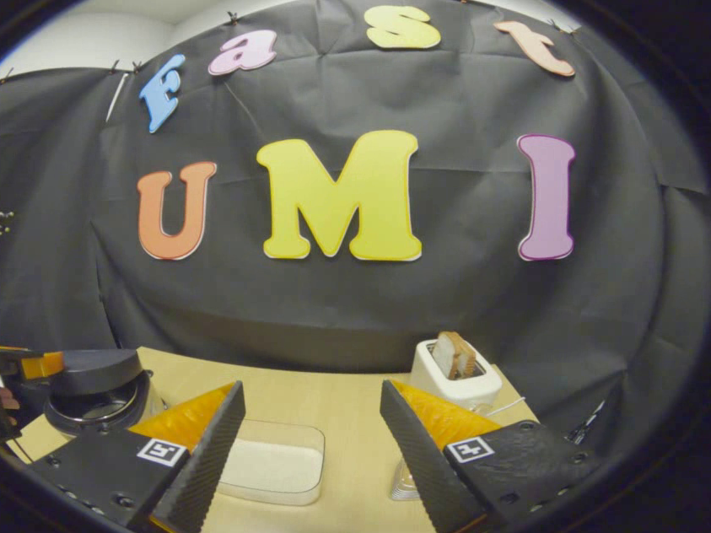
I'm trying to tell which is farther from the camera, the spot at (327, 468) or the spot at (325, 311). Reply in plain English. The spot at (325, 311) is more distant.
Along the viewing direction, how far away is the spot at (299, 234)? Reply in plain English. That's 58.7 cm.
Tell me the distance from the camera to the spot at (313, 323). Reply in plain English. It's 61.6 cm away.
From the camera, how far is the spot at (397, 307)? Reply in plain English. 58.9 cm, roughly.
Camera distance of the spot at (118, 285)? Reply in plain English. Roughly 66.0 cm.
